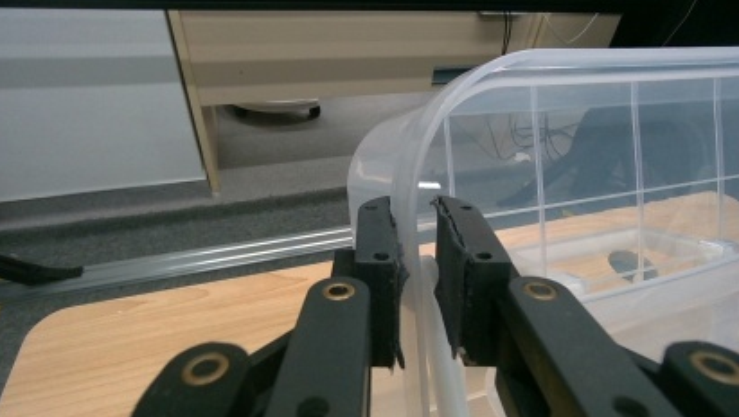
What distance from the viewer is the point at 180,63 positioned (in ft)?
3.531

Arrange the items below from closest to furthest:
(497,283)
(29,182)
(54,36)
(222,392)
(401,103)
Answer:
(222,392)
(497,283)
(54,36)
(29,182)
(401,103)

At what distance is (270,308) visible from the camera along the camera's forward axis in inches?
13.16

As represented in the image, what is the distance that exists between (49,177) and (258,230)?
620mm

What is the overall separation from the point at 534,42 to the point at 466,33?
0.276m

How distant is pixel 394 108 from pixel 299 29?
0.887 metres

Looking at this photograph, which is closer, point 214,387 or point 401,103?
point 214,387

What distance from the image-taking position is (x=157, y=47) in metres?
1.024

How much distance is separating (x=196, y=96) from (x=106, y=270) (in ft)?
1.807

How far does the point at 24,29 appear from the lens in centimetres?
92.2

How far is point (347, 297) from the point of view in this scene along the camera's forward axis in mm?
70

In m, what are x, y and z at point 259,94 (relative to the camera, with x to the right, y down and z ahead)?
(-0.339, -0.354, 1.210)

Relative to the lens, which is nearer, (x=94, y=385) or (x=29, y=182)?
(x=94, y=385)

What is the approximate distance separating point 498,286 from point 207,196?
1.414 m

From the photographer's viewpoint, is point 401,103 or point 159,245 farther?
point 401,103

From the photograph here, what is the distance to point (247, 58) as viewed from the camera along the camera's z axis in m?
1.135

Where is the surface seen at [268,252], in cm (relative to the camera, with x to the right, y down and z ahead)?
(-30.5, 13.3, 118.8)

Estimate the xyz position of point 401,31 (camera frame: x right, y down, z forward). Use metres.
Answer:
(0.101, -0.554, 1.214)

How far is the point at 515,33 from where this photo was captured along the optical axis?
52.09 inches

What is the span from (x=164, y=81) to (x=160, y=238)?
1.523ft

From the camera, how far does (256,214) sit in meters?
1.309

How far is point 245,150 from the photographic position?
1582mm

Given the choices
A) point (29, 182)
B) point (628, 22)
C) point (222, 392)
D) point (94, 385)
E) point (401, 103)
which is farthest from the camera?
point (401, 103)
